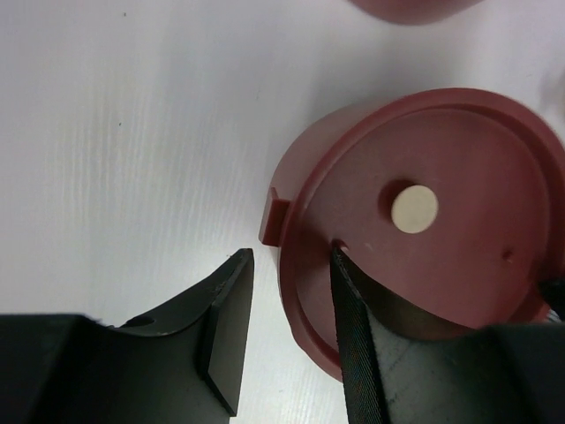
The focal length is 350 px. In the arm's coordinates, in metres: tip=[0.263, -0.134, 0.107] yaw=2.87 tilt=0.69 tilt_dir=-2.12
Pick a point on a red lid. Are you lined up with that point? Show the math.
Red lid: at (473, 146)
Spot straight below the gripper: (289, 256)
Error right in the picture ≈ 0.083 m
Error up in the picture ≈ 0.046 m
Picture right, in the arm's axes = (cos(yaw), sin(yaw)) = (cos(2.87), sin(2.87)) = (-0.963, 0.268)
Picture up, in the arm's axes = (-sin(yaw), cos(yaw)) = (-0.268, -0.963)
Move = error right × picture right + error up × picture up = 0.083 × (-0.963, 0.268) + 0.046 × (-0.268, -0.963) = (-0.092, -0.022) m
Goal = tip + move = (0.263, -0.134) + (-0.092, -0.022) = (0.171, -0.156) m
Length of the move = √((-0.092)² + (-0.022)²) = 0.095 m
Lined up (within 0.02 m)? 0.095 ≥ 0.02, so no
